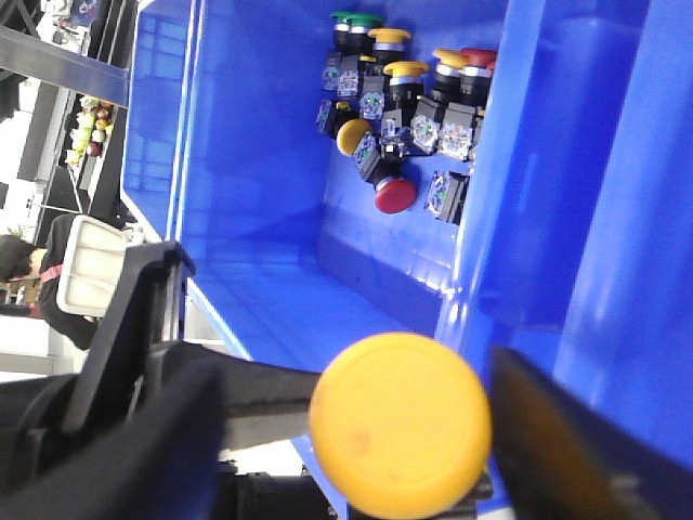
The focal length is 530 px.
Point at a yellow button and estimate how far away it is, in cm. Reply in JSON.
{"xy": [401, 414], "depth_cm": 9.5}
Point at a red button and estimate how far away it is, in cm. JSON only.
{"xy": [395, 197], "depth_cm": 46.2}
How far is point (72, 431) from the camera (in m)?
0.139
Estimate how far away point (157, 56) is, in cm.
84.5
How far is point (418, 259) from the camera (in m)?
0.454
